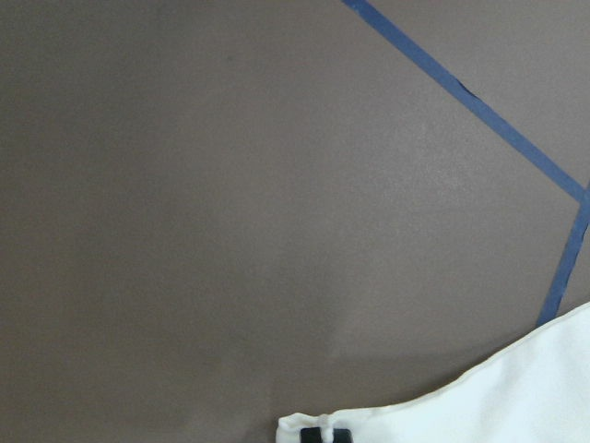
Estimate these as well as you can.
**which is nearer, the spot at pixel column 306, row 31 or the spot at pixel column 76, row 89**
the spot at pixel column 76, row 89

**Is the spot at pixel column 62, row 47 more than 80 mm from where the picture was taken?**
yes

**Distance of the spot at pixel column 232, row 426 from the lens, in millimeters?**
about 164 mm

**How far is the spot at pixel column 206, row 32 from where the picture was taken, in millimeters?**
about 186 mm

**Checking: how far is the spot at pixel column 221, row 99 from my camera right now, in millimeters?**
about 183 mm

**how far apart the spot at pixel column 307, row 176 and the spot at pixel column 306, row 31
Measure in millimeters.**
about 70 mm

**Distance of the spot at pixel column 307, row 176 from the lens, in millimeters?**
about 190 mm

